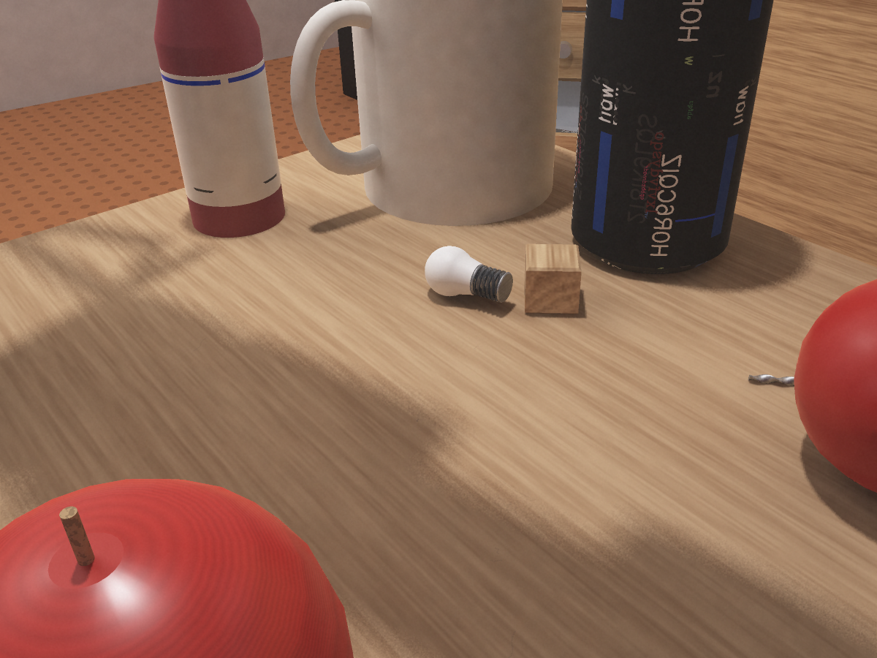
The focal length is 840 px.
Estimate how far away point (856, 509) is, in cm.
22.8
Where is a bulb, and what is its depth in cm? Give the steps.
Location: (465, 275)
Edges: (427, 260), (506, 298)
Span in the image = sqrt((506 - 427)^2 + (298 - 260)^2) = 88 px
Actual span ≈ 3.3 cm
Depth = focal length * actual span / span in the image = 840 * 3.3 / 88 = 31.5 cm
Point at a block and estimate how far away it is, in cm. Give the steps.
Location: (552, 278)
Edges: (553, 244), (553, 313)
Span in the image = 313 - 244 = 69 px
Actual span ≈ 2.6 cm
Depth = focal length * actual span / span in the image = 840 * 2.6 / 69 = 31.7 cm
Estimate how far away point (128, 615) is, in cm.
12.2
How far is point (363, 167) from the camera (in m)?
0.370
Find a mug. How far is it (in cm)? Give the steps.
Location: (442, 104)
Edges: (293, 112), (556, 112)
Span in the image = 556 - 293 = 263 px
Actual span ≈ 11.6 cm
Depth = focal length * actual span / span in the image = 840 * 11.6 / 263 = 37.0 cm
